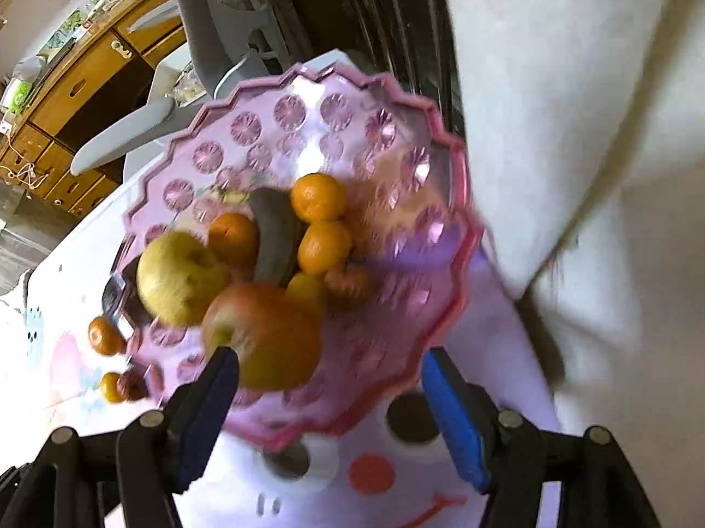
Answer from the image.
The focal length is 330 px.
Is the width of the orange near column 317, row 195 above 0.09 metres?
[A] Yes [B] No
Answer:
[B] No
How far from the orange near column 317, row 195 is the plate near column 339, row 121?
[A] 0.023 metres [B] 0.069 metres [C] 0.040 metres [D] 0.013 metres
Answer:
[B] 0.069 metres
The plate near column 339, row 121 — depth?
[A] 0.443 metres [B] 0.250 metres
Answer:
[B] 0.250 metres
distance camera the orange near column 317, row 195
[A] 0.396 metres [B] 1.148 metres [C] 0.233 metres [D] 0.675 metres
Answer:
[C] 0.233 metres
